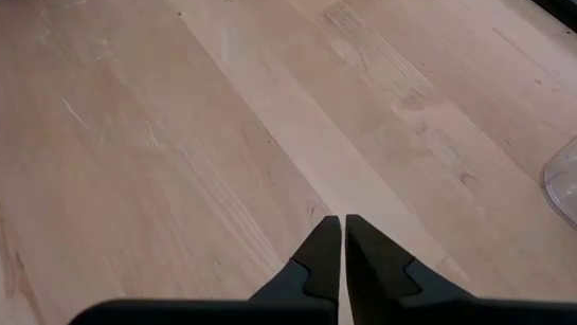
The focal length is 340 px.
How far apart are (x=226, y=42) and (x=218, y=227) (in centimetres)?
17.0

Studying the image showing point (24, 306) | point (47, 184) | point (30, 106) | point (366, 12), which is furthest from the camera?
point (366, 12)

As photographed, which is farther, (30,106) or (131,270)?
(30,106)

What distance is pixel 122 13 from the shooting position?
33.4 centimetres

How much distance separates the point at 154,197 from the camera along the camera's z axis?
25.3 cm

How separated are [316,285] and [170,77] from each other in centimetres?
27.6

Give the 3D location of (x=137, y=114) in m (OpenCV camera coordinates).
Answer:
(-0.121, -0.038, 0.284)

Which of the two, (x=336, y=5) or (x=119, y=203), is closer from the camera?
(x=119, y=203)

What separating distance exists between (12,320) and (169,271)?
0.096 m

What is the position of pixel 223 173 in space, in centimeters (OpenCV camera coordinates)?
(-4.8, 0.8, 26.0)

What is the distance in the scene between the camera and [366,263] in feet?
0.240

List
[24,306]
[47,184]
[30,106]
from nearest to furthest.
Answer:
[24,306]
[47,184]
[30,106]

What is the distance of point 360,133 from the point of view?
0.272m

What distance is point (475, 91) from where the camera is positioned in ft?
0.944

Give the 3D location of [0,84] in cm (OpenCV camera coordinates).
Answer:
(-23.8, -6.5, 29.9)

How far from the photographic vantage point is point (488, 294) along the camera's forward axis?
217mm

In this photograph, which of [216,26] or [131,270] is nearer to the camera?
[131,270]

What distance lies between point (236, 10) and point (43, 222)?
0.239 metres

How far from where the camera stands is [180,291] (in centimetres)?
22.4

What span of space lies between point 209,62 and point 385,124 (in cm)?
16.1

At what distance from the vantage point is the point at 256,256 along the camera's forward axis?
0.763ft

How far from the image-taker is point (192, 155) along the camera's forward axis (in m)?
0.267

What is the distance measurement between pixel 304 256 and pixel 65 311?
217 mm
